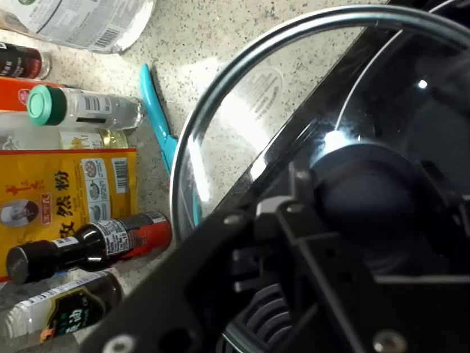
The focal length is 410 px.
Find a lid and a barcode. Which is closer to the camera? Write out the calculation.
Lid: pixel (48, 99), depth: about 40.5 cm
Barcode: pixel (118, 161), depth: about 48.7 cm
Compare the depths: 40.5 < 48.7
Closer: lid
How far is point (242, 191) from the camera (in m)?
0.37
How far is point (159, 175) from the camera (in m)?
0.49
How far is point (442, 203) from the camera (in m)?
0.14
